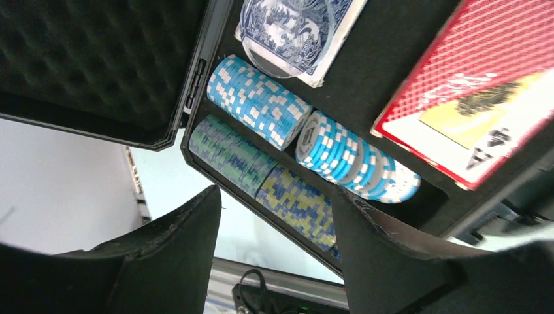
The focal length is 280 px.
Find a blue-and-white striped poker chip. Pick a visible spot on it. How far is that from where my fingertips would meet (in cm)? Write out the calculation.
Where the fingertips would meet: at (275, 191), depth ≈ 14.9 cm
Blue-and-white striped poker chip: at (247, 94), depth ≈ 18.8 cm
Forward = object depth − fingertip depth = 18.8 − 14.9 = 3.9 cm
Right of the fingertips ≈ -1.9 cm
Down from the fingertips ≈ -6.0 cm
Total distance = √(forward² + right² + down²) = √(3.9² + (-1.9)² + (-6.0)²) = 7.4 cm
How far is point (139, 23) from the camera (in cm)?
20.4
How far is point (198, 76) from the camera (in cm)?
21.6
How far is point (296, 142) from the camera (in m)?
0.202
